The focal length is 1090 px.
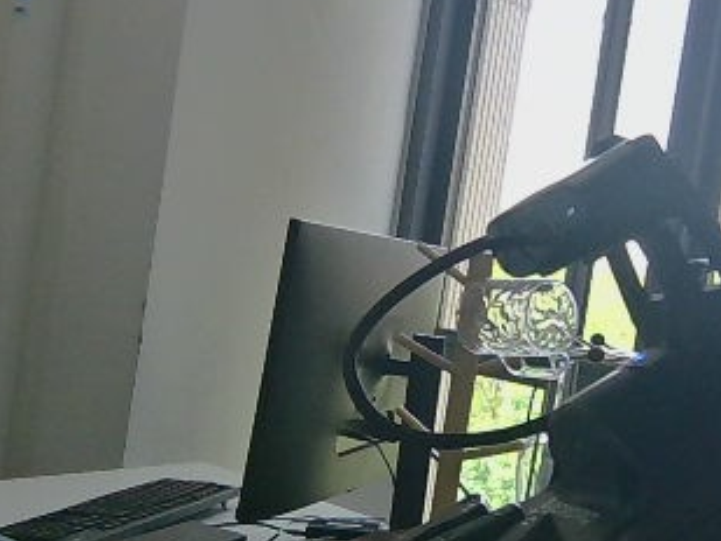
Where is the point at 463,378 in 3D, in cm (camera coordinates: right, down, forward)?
(10.0, 10.6, 105.0)

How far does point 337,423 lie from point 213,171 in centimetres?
141.9

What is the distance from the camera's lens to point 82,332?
2535mm

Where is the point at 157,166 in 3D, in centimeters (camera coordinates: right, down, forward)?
(-44.6, -22.8, 245.3)

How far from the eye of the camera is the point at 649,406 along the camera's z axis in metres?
0.309

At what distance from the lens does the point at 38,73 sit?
8.490ft

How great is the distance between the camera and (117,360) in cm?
247.7

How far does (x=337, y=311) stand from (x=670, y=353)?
902mm

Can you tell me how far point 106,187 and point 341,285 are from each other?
4.724 feet

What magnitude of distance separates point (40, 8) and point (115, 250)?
0.586 m

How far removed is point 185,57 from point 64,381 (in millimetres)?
792

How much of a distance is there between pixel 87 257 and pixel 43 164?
0.259 meters

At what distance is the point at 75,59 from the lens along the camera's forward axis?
2.590 metres

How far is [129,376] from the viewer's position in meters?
2.454

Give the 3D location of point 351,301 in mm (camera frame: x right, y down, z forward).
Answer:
(-10, 36, 1235)

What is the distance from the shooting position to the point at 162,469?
6.160 ft

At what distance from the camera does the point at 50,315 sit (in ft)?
8.492

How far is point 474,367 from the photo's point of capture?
1051 millimetres
